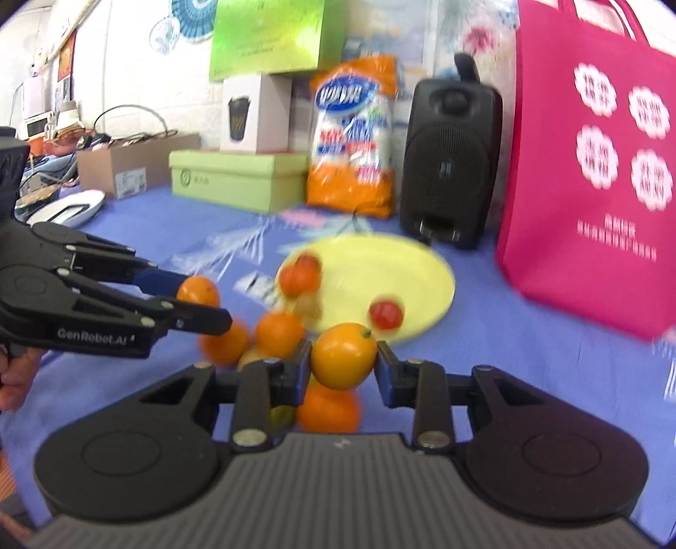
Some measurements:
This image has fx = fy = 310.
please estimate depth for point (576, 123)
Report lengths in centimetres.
26.2 cm

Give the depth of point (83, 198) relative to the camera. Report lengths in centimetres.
53.3 cm

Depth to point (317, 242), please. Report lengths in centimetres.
38.7 cm

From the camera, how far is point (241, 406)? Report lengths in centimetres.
6.8 cm

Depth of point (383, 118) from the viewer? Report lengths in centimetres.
45.9 cm

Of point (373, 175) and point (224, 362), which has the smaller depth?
Point (224, 362)

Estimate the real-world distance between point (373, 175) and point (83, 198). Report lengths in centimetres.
65.1 cm

